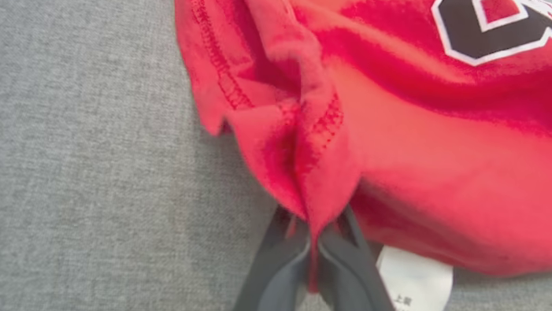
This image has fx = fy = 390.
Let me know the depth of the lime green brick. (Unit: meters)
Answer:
Lime green brick not visible
What's the depth of the red fabric near x=394, y=94 in this frame? (Unit: meters)
Answer:
0.184
